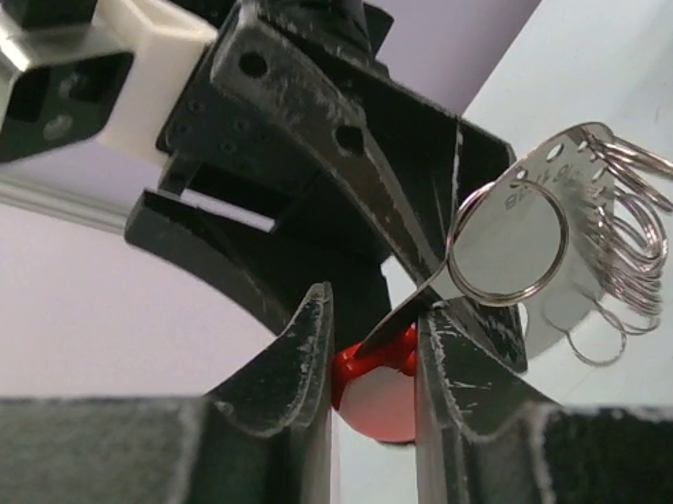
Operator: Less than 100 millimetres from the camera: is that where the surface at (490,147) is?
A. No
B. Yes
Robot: A. No
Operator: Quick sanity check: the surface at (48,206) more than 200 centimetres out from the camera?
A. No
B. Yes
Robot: A. No
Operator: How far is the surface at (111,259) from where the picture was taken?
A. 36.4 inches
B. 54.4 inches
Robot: A. 36.4 inches
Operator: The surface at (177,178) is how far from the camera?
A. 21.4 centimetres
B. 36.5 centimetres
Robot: A. 21.4 centimetres
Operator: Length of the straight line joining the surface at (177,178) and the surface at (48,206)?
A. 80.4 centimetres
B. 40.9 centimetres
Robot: A. 80.4 centimetres
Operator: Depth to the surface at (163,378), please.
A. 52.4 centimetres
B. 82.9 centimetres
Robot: B. 82.9 centimetres
